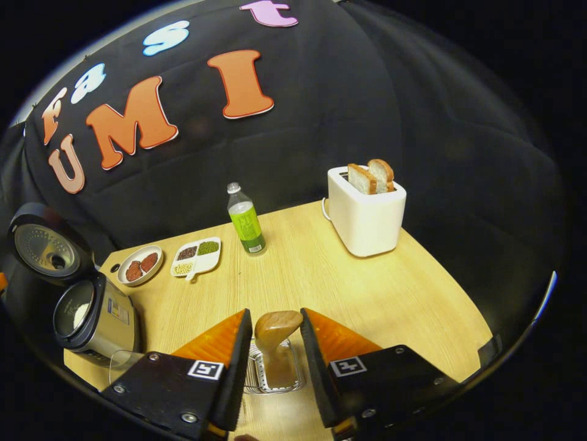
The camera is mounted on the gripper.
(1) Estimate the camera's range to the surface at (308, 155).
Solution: About 632 mm
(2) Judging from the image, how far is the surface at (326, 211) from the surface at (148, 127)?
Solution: About 693 mm
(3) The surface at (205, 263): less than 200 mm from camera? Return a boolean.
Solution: False
